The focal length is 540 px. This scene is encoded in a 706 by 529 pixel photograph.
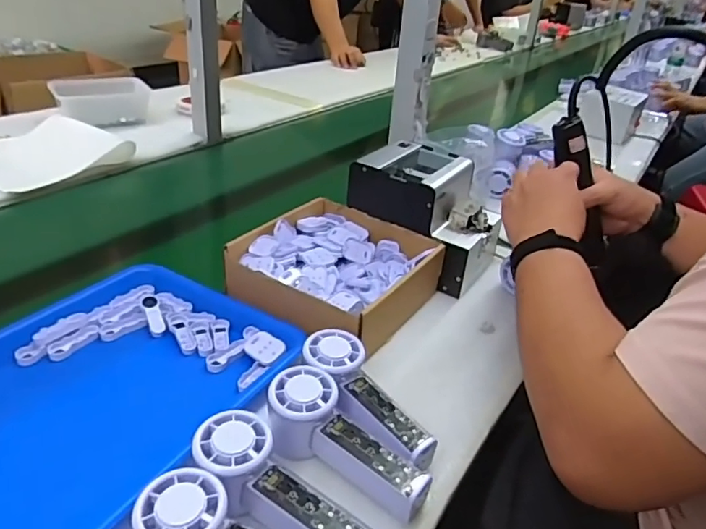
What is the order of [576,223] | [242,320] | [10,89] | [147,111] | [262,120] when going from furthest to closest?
[10,89] > [262,120] > [147,111] > [242,320] > [576,223]

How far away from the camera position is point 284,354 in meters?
0.56

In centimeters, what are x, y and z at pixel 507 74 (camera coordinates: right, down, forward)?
(78.2, -95.9, 265.4)

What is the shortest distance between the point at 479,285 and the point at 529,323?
0.28 metres

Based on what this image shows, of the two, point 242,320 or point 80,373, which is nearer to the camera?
point 80,373

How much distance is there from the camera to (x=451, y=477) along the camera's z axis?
1.534 ft

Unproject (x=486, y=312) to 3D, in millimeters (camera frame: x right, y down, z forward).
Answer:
(169, 61, 673)

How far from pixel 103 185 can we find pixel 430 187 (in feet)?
1.95

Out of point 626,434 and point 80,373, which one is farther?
point 80,373

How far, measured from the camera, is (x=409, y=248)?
69.9cm

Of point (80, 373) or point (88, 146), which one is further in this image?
point (88, 146)

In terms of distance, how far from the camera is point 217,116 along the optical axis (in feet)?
3.56

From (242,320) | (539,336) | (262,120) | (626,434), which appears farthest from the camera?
(262,120)

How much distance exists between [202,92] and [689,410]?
97.8cm

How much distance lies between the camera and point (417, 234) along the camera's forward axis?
686mm

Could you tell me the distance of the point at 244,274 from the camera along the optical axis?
2.072 feet

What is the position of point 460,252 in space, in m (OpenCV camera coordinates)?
(0.136, -0.016, 0.674)

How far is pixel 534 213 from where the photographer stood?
0.54 metres

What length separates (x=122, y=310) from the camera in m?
0.62

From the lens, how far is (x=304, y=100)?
4.650ft

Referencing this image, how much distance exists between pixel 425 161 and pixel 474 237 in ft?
0.50

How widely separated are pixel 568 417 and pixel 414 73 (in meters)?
0.58

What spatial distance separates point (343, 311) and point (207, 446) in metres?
0.19
